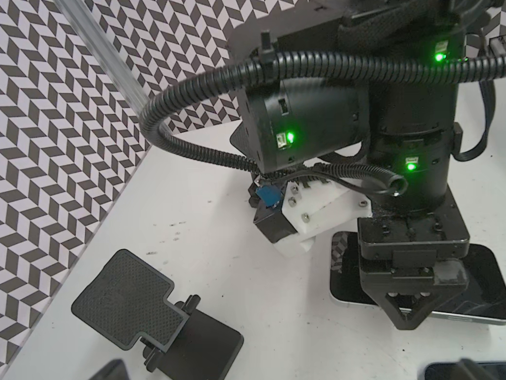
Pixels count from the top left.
Relative to the gripper, the phone at column 483, row 303 is on the right.
Horizontally, the black stand at column 192, row 346 is offset from the gripper to the left.
Projected onto the approach axis, the distance from the fingertips to the black stand at column 192, row 346 comes to 18 cm.
